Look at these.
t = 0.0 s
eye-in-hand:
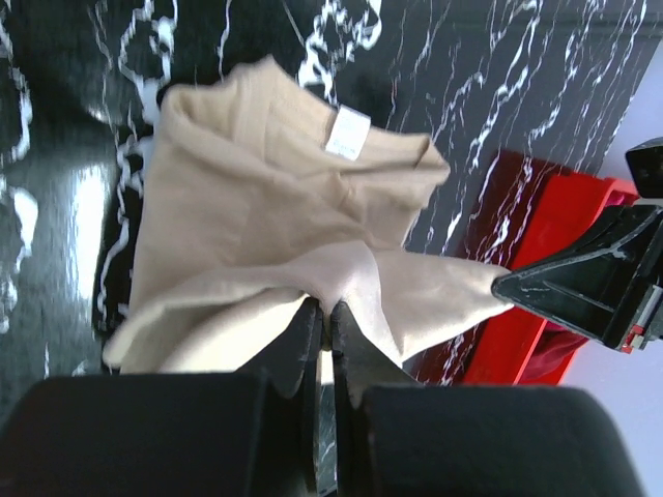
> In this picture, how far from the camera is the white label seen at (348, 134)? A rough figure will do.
Approximately 11 inches.
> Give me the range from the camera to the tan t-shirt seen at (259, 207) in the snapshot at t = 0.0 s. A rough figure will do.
The camera is 10 inches from the tan t-shirt seen at (259, 207) in the snapshot at t = 0.0 s.
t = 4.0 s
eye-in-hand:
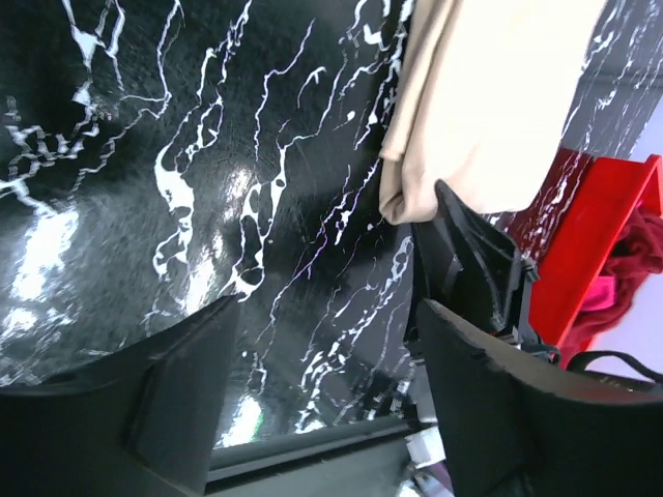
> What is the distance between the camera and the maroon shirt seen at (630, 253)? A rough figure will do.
The maroon shirt seen at (630, 253) sits about 25 inches away.
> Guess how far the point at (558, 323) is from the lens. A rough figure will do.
Somewhere near 23 inches.
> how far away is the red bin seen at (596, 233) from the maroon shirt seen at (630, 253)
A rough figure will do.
About 5 inches apart.
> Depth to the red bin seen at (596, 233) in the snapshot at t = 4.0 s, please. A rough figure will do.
About 23 inches.
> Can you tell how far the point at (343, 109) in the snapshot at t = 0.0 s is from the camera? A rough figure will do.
Depth: 11 inches.
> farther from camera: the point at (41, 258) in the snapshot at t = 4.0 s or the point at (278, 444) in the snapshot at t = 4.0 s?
It would be the point at (278, 444) in the snapshot at t = 4.0 s.
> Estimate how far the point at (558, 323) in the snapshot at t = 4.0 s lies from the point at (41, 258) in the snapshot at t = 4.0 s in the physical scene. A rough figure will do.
Somewhere around 25 inches.
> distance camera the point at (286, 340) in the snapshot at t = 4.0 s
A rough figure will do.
Its depth is about 12 inches.
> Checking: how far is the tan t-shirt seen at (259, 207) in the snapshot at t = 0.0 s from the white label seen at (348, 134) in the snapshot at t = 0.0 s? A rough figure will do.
approx 3 inches
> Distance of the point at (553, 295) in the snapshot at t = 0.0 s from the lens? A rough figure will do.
It's roughly 11 inches from the lens.
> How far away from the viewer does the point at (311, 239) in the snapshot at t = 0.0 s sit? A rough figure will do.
I'd estimate 11 inches.
